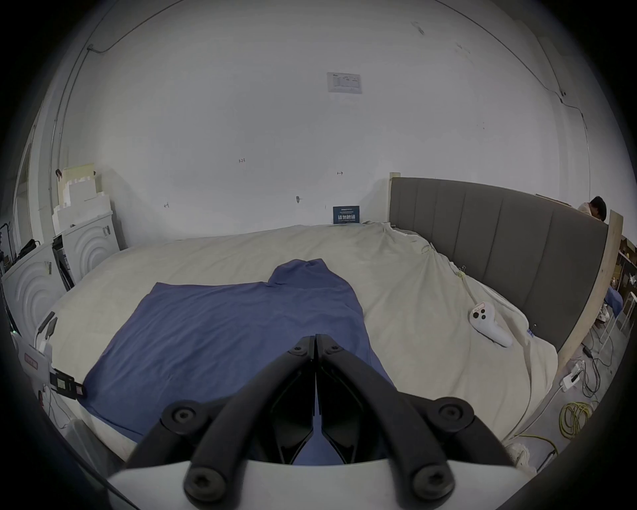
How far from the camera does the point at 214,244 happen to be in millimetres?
925

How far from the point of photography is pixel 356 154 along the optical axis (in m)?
1.073

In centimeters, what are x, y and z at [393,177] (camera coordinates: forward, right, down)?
(105.4, 47.0, -48.9)

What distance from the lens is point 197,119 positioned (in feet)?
2.831

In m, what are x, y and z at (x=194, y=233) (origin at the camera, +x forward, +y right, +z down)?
(1.160, -0.889, -0.158)

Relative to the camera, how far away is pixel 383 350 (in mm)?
315

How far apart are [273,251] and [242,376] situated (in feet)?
1.860

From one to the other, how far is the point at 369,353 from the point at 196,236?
52.59 inches

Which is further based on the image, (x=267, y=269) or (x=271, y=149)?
(x=271, y=149)

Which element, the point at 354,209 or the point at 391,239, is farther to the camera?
the point at 354,209

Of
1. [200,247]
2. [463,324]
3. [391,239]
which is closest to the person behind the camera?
[463,324]

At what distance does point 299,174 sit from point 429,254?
86.9 centimetres

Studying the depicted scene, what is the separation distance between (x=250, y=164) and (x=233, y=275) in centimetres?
78.7

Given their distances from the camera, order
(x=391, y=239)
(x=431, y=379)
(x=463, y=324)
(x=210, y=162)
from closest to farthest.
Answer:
(x=431, y=379) < (x=463, y=324) < (x=391, y=239) < (x=210, y=162)

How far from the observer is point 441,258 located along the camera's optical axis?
562 millimetres

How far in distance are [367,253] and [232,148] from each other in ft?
3.372

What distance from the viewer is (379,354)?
30.9 cm

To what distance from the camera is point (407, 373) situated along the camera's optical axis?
0.262m

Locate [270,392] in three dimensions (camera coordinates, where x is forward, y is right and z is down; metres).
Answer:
(0.055, -0.017, 0.049)

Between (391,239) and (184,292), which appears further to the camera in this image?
(391,239)

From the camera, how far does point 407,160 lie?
3.614 ft

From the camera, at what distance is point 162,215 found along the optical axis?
1074mm

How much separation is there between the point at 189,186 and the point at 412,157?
1.551 meters
